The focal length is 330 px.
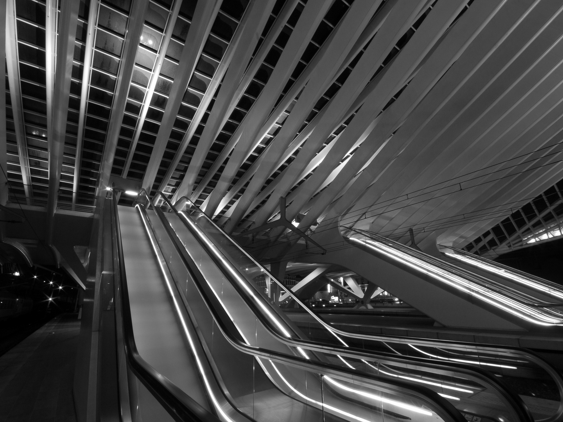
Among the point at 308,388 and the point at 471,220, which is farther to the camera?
the point at 471,220

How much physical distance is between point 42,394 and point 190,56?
8.19 meters

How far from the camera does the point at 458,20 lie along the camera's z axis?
797cm

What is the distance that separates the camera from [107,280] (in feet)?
14.5

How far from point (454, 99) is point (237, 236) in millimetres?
12222

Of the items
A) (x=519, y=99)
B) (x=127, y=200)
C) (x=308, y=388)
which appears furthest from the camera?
(x=127, y=200)

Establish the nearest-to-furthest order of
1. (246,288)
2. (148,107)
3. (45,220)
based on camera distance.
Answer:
1. (246,288)
2. (148,107)
3. (45,220)

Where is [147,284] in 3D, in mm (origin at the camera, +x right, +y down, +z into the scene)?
(-2402, 1318, 5992)

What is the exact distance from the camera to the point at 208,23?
8.13m

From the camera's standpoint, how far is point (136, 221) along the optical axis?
9.99 metres

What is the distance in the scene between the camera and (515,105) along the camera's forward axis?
9756mm

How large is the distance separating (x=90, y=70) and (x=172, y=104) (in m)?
3.12

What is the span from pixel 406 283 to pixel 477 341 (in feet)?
15.6

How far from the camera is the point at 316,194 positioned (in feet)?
62.5

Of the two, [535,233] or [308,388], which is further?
[535,233]

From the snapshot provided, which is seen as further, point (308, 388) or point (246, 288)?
point (246, 288)

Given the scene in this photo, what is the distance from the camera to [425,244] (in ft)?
56.2

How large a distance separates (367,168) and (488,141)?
4.10 metres

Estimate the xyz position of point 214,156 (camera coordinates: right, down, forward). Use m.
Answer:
(-3.32, -2.73, 16.48)

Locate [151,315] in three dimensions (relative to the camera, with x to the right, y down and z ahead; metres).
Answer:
(-1.92, 1.54, 4.93)

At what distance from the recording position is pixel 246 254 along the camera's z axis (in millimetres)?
7099

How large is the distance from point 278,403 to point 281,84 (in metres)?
8.24

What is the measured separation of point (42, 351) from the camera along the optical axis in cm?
1094
